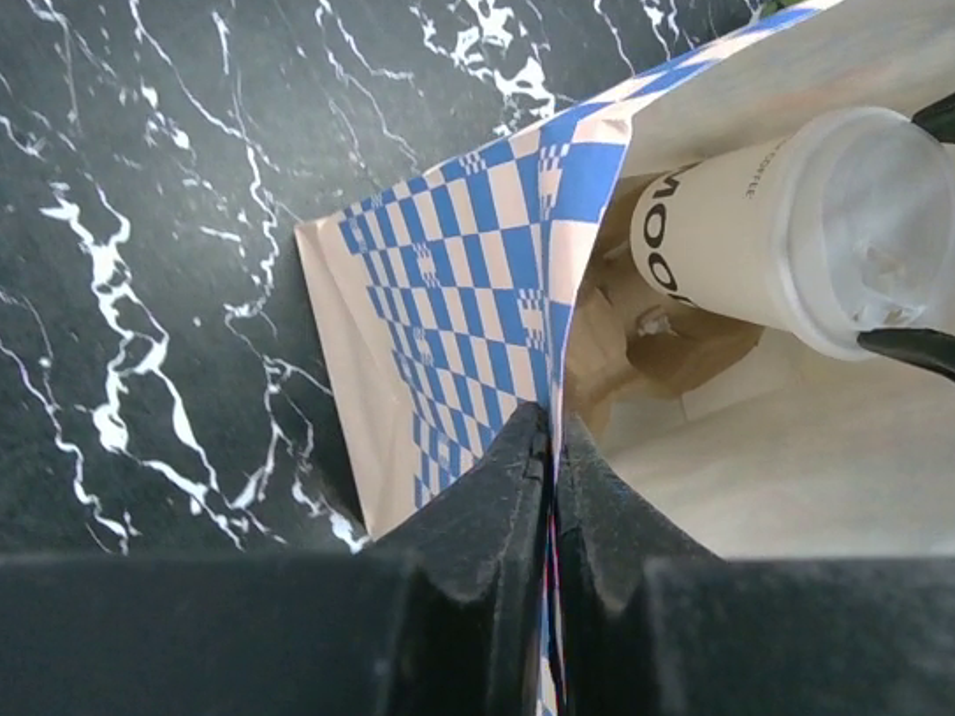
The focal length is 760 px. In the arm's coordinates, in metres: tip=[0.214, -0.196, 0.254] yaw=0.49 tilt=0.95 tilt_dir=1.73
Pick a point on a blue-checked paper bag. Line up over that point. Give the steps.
Blue-checked paper bag: pixel (445, 264)
Spot straight below the gripper: (466, 394)
Error right in the image ~ -0.009 m
Error up in the image ~ 0.033 m
Image right, in the arm's axes = (cos(yaw), sin(yaw)) = (cos(0.49), sin(0.49)) = (0.882, 0.471)
Image up, in the arm's axes = (-sin(yaw), cos(yaw)) = (-0.471, 0.882)
Move = error right * image right + error up * image up = -0.009 * (0.882, 0.471) + 0.033 * (-0.471, 0.882) = (-0.023, 0.025) m
New position = tip + move = (0.214, -0.196) + (-0.023, 0.025) = (0.191, -0.171) m
Length of the move = sqrt((-0.023)**2 + 0.025**2) = 0.034 m
Lined up before the move (within 0.02 m)? 0.034 >= 0.02, so no
